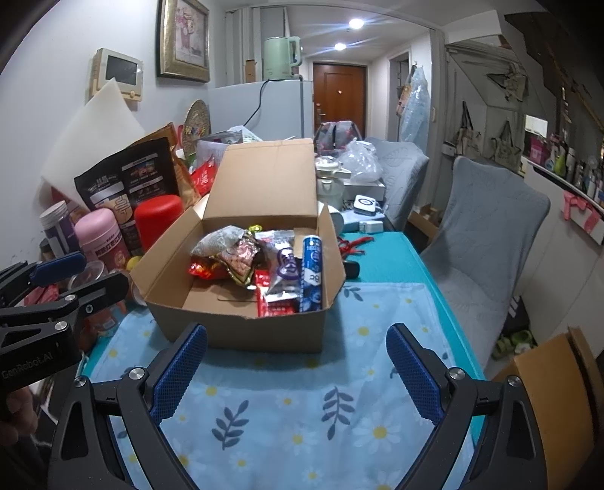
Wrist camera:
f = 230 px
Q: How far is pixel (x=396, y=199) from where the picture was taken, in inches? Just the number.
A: 26.2
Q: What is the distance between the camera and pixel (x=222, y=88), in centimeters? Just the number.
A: 85.7
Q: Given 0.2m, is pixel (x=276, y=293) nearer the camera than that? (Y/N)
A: N
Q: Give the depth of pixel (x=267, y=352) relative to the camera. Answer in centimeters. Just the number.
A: 29.3
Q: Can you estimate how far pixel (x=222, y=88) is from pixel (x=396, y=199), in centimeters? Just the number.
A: 93.9
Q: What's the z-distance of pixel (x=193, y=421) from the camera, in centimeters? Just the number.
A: 20.6
